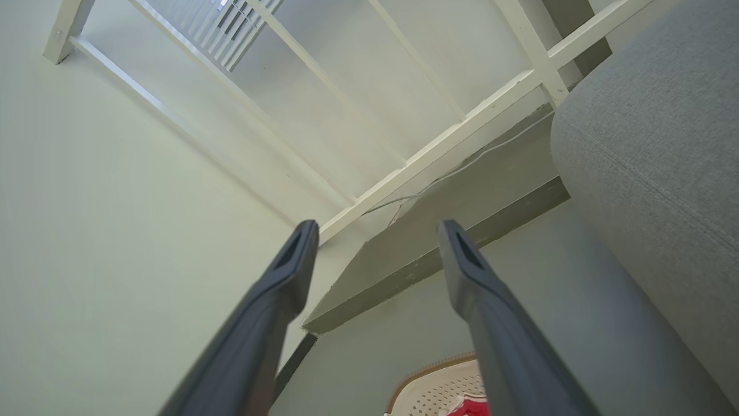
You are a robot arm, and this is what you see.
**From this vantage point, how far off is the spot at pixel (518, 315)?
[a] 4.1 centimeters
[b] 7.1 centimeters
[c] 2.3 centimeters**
[b] 7.1 centimeters

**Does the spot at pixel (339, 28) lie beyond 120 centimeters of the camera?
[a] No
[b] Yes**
[a] No

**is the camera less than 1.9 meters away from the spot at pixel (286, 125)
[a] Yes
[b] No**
[a] Yes

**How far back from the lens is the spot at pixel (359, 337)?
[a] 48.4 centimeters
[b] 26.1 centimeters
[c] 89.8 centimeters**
[c] 89.8 centimeters

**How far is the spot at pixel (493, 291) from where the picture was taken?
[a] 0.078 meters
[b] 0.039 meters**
[a] 0.078 meters

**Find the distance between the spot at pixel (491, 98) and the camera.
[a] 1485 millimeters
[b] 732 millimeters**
[b] 732 millimeters

